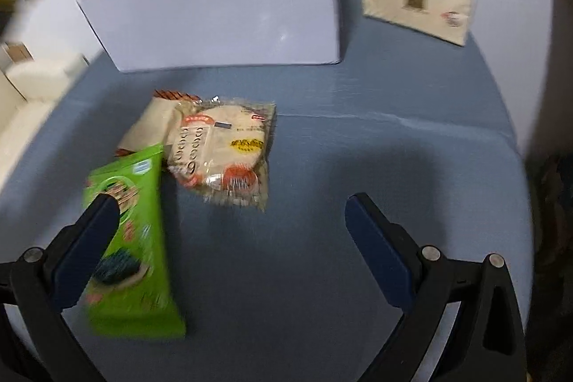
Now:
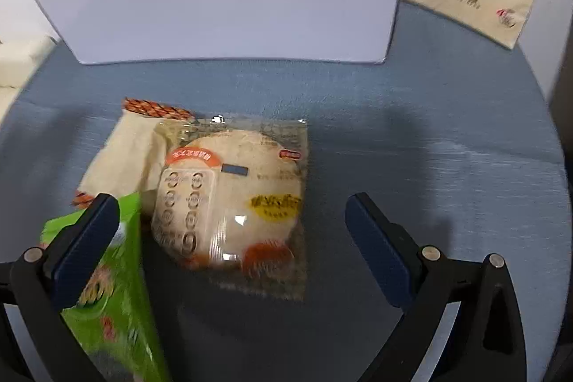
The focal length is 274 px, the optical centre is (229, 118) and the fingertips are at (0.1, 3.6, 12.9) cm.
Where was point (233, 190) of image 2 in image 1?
[220, 137]
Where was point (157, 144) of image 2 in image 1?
[175, 116]
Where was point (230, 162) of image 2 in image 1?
[220, 121]
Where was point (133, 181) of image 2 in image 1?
[158, 138]
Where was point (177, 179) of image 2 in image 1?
[187, 132]
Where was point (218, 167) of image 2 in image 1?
[212, 124]
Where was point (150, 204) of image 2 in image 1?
[168, 152]
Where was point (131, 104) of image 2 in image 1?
[158, 93]
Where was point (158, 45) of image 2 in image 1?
[178, 56]
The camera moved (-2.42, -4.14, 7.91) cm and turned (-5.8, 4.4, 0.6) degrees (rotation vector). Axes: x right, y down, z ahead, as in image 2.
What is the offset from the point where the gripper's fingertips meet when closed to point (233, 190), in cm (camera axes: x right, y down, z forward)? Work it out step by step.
In image 1: (220, 137)
Lens distortion: small
With the camera's turn undone = (220, 137) rotated by (5.8, -4.4, -0.6) degrees = (199, 109)
Parallax in y = 109 - 190 = -81 px
Pixels from centre = 109 - 118 = -9 px
Depth = (focal length × move down - pixels from centre × move ahead) / parallax = (274 × (-4.14) - (-9) × 7.91) / (-81) = (-1134.36 - (-71.19)) / (-81) = -1063.17 / (-81) = 13.1 cm
Right of the camera ≈ 0.2 cm
Down from the camera ≈ 3.6 cm
Offset = (right, down, depth) - fingertips = (0.2, 3.6, 13.1) - (0.1, 3.6, 12.9) = (0.1, 0.0, 0.2) cm
Between the fingers? yes
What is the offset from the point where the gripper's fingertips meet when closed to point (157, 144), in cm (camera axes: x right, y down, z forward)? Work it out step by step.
In image 1: (175, 116)
Lens distortion: small
With the camera's turn undone = (175, 116) rotated by (5.8, -4.4, -0.6) degrees = (152, 89)
Parallax in y = 89 - 144 = -55 px
Pixels from centre = 89 - 118 = -29 px
Depth = (focal length × move down - pixels from centre × move ahead) / parallax = (274 × (-4.14) - (-29) × 7.91) / (-55) = (-1134.36 - (-229.39)) / (-55) = -904.97 / (-55) = 16.5 cm
Right of the camera = (x - centre x) × depth / focal length = (157 - 229) × 16.5 / 274 = -4.3 cm
Down from the camera = (y - centre y) × depth / focal length = (144 - 118) × 16.5 / 274 = 1.6 cm
Offset = (right, down, depth) - fingertips = (-4.3, 1.6, 16.5) - (0.1, 3.6, 12.9) = (-4.4, -2.0, 3.6) cm
Between the fingers? no
